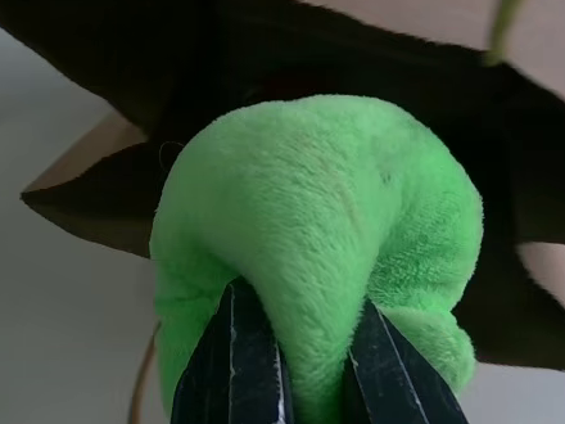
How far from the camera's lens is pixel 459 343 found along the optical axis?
0.101 metres

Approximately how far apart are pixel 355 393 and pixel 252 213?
0.029 metres

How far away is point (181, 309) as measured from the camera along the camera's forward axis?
11.0cm

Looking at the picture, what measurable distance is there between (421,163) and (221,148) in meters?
0.039

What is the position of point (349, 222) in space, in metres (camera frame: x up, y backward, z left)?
(-0.002, -0.076, -0.010)

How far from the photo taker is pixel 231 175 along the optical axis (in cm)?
8.1

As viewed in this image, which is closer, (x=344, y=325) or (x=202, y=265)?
(x=344, y=325)

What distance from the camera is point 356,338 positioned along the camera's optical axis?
0.070 metres

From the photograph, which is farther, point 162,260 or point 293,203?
point 162,260

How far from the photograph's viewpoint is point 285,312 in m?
0.068

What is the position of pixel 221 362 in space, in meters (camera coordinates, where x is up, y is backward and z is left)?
(-0.019, -0.064, 0.008)

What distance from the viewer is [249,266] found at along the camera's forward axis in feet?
0.246

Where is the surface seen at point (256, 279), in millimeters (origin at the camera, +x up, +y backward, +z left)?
(-10, -74, 4)

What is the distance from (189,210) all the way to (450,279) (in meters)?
0.058

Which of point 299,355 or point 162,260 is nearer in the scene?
point 299,355

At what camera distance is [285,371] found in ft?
0.211

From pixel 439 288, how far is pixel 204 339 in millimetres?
60

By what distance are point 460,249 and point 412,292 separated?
15 mm

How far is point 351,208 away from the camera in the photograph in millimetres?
77

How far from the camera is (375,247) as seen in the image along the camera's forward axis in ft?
0.273
